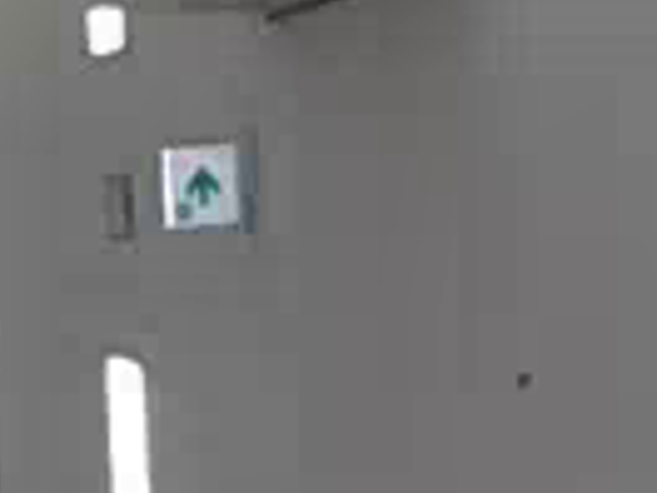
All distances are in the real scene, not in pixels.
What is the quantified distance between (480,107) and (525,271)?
351 millimetres

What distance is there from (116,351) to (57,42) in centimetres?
138.1

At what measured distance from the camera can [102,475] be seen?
14.743 ft

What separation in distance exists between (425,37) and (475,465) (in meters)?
0.93

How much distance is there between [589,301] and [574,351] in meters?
0.11

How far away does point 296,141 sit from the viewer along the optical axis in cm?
295.9

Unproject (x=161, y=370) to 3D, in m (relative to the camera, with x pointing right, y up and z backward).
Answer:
(-0.600, -0.447, -3.845)

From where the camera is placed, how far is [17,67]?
504.6cm

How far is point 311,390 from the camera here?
2994 mm

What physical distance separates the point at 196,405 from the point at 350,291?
105.6cm

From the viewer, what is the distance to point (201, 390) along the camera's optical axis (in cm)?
358.7

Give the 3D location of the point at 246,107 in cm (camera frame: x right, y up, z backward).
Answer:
(-24.6, 40.5, -317.3)

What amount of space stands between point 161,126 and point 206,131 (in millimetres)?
348

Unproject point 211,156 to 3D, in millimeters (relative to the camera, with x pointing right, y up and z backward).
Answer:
(-336, 254, -3069)

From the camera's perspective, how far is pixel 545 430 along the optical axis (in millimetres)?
2260

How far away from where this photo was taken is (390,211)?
8.625ft

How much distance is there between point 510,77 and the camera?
226.1 centimetres

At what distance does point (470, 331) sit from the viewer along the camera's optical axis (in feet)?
7.96
